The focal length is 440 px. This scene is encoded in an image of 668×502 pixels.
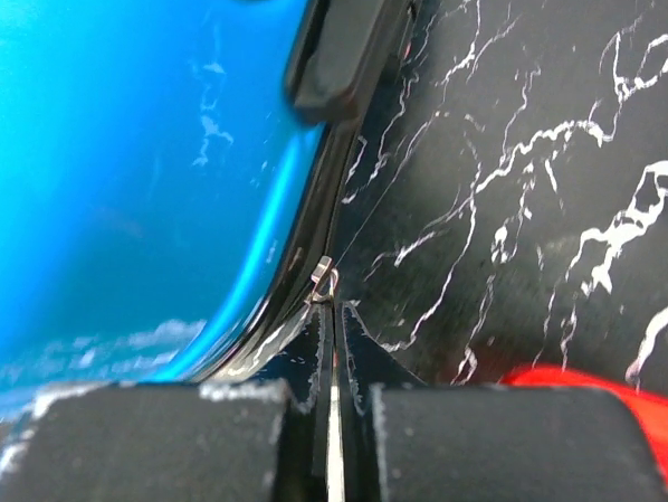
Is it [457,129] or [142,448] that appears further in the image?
[457,129]

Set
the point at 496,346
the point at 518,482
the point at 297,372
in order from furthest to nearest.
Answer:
the point at 496,346
the point at 297,372
the point at 518,482

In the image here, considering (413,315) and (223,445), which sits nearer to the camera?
(223,445)

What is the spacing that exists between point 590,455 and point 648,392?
245 millimetres

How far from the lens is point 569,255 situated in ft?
0.772

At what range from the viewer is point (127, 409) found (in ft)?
0.110

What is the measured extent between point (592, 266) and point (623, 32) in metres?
0.140

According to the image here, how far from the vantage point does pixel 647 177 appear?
0.776 feet

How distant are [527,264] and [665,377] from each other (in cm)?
8.8

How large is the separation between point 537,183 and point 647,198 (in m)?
0.058

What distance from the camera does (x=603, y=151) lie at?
0.241 m

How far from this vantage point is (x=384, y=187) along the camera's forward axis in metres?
0.253

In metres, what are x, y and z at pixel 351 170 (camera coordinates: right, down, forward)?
(0.010, -0.047, 0.256)

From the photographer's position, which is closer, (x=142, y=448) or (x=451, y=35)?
(x=142, y=448)

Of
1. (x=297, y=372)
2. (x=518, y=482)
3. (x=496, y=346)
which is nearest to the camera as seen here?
(x=518, y=482)

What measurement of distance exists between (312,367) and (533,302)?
18.2cm

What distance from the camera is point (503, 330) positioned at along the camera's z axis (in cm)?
23.4

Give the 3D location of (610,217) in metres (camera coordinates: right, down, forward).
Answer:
(0.152, -0.018, 0.236)

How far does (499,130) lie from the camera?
9.85 inches

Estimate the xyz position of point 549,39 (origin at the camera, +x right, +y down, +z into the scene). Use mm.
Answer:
(127, -125, 255)

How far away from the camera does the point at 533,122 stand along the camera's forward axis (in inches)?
9.79

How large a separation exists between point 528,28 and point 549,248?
133mm

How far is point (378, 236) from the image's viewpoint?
249 millimetres
